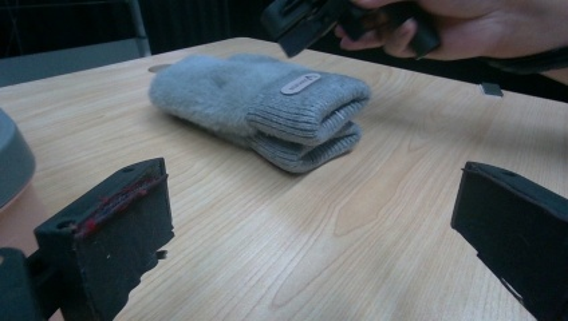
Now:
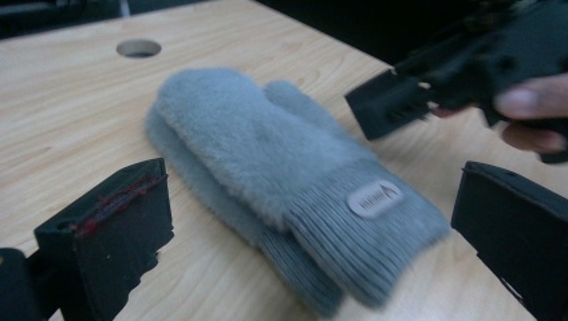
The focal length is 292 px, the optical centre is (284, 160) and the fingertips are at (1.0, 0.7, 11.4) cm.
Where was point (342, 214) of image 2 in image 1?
[279, 98]
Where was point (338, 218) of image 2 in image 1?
[276, 101]
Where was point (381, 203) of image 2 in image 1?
[304, 84]
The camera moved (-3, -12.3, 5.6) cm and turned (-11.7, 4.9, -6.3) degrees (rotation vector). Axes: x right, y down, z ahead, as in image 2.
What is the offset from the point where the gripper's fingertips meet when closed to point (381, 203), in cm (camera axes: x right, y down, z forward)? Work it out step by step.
Same point in image 1: (304, 84)
Lens distortion: small
With the camera's turn undone = (304, 84) rotated by (11.7, -4.9, 6.3) degrees = (292, 18)
Shift in y = 18 - 203 = -185 px
Pixels from centre = 18 - 160 = -142 px
Depth = (focal length * move down - pixels from centre * move ahead) / shift = (292 * (-12.3) - (-142) * 5.6) / (-185) = (-3591.6 - (-795.2)) / (-185) = -2796.4 / (-185) = 15.1 cm
Right of the camera = (x - centre x) * depth / focal length = (381 - 284) * 15.1 / 292 = 5.0 cm
Down from the camera = (y - centre y) * depth / focal length = (203 - 160) * 15.1 / 292 = 2.2 cm
From the fingertips = (right, down, depth) - fingertips = (5.0, 2.2, 15.1) - (1.0, 0.7, 11.4) = (4.0, 1.5, 3.7) cm
Is that point where the fingertips would close? no
